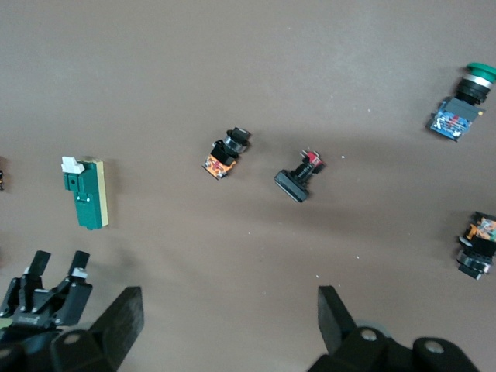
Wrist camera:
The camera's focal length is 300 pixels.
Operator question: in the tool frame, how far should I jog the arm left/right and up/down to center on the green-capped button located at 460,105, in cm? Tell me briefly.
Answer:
Shift 24.5 centimeters to the right and 13.0 centimeters up.
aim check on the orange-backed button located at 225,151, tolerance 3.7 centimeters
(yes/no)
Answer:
no
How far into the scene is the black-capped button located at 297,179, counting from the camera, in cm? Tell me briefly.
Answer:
I'd estimate 40.6 centimeters.
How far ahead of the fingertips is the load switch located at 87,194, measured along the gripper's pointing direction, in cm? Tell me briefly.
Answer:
The load switch located at 87,194 is 35.3 centimeters ahead.
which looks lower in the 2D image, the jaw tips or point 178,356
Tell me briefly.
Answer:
In the 2D image, point 178,356 appears lower than the jaw tips.
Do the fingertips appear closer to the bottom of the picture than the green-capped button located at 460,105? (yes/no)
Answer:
Yes.
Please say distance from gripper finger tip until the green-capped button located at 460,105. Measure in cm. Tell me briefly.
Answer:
The gap is 32.9 centimeters.
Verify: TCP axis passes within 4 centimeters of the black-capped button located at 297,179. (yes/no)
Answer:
no
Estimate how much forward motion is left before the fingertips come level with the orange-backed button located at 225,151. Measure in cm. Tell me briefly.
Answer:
27.1 centimeters forward.
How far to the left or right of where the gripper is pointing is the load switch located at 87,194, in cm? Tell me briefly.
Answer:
About 26.4 centimeters to the left, I think.
